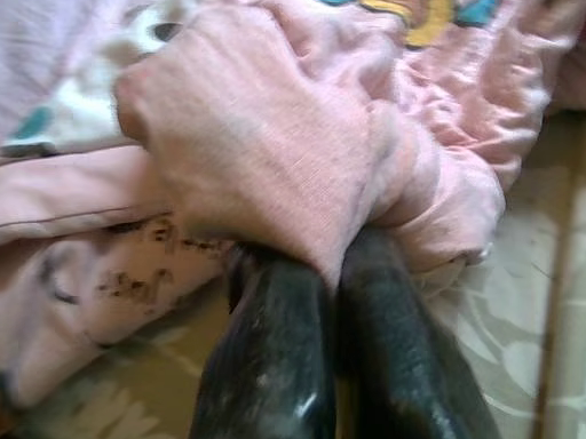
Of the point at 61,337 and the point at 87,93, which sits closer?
the point at 61,337

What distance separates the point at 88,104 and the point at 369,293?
11.23 inches

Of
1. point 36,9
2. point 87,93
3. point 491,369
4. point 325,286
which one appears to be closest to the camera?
point 325,286

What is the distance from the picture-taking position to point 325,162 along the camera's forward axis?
0.255 feet

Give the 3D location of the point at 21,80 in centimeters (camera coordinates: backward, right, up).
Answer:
(-35.8, -21.0, 10.8)

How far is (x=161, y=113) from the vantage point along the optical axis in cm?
8.7

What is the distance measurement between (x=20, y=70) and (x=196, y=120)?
13.96 inches

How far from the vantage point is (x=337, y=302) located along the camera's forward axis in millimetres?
68

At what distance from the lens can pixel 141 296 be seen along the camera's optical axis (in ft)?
0.850

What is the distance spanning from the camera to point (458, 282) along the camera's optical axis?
27.9 centimetres

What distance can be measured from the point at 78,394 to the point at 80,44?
26.9 cm

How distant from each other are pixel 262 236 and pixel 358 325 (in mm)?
21

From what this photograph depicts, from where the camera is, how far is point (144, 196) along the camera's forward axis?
0.263 meters

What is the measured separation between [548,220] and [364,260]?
266mm

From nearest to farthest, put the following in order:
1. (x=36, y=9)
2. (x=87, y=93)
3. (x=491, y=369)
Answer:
(x=491, y=369), (x=87, y=93), (x=36, y=9)

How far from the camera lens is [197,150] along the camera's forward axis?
8.1 centimetres

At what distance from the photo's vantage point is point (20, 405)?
0.860ft

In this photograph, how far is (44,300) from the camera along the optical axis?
0.261m

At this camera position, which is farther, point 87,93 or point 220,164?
point 87,93

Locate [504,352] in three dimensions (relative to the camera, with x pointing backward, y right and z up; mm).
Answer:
(-259, 122, -77)

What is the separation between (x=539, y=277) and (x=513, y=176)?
0.068 meters

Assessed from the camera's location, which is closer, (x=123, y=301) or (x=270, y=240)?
(x=270, y=240)

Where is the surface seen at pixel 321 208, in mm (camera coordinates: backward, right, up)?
(-73, 4, 2)
